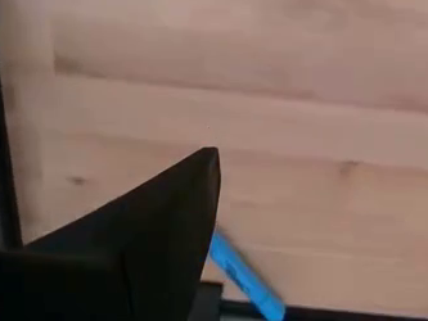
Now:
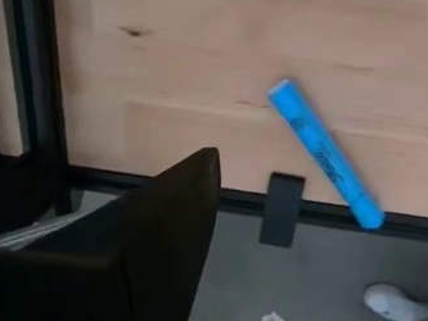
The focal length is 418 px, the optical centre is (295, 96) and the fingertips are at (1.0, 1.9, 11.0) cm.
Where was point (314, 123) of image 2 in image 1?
[223, 247]
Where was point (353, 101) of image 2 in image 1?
[254, 226]
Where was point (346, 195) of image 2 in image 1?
[253, 298]
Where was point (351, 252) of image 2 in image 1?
out of view
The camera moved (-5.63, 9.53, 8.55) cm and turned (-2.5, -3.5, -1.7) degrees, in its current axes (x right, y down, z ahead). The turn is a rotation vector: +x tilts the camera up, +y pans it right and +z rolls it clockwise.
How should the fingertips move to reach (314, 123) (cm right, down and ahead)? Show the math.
Match in image 1: (223, 247)
Lens distortion: small
With the camera's turn undone = (223, 247) rotated by (2.5, 3.5, 1.7) degrees = (246, 224)
Parallax in y = 224 - 123 = 101 px
Pixels from centre = 224 - 96 = 128 px
Depth = (focal length * move down - pixels from centre * move ahead) / parallax = (418 * 9.53 - 128 * 8.55) / 101 = (3983.54 - 1094.4) / 101 = 2889.14 / 101 = 28.6 cm
Right of the camera = (x - centre x) * depth / focal length = (314 - 295) * 28.6 / 418 = 1.3 cm
Down from the camera = (y - centre y) * depth / focal length = (123 - 96) * 28.6 / 418 = 1.8 cm
From the fingertips = (right, down, depth) - fingertips = (1.3, 1.8, 28.6) - (1.0, 1.9, 11.0) = (0.3, -0.1, 17.6) cm
Between the fingers? no
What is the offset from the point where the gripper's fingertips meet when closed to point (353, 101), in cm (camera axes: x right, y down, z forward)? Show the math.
Match in image 1: (254, 226)
Lens distortion: small
With the camera's turn undone = (254, 226) rotated by (2.5, 3.5, 1.7) degrees = (277, 205)
Parallax in y = 205 - 101 = 104 px
Pixels from centre = 205 - 96 = 109 px
Depth = (focal length * move down - pixels from centre * move ahead) / parallax = (418 * 9.53 - 109 * 8.55) / 104 = (3983.54 - 931.95) / 104 = 3051.59 / 104 = 29.3 cm
Right of the camera = (x - centre x) * depth / focal length = (353 - 295) * 29.3 / 418 = 4.1 cm
Down from the camera = (y - centre y) * depth / focal length = (101 - 96) * 29.3 / 418 = 0.4 cm
From the fingertips = (right, down, depth) - fingertips = (4.1, 0.4, 29.3) - (1.0, 1.9, 11.0) = (3.1, -1.5, 18.3) cm
Between the fingers? no
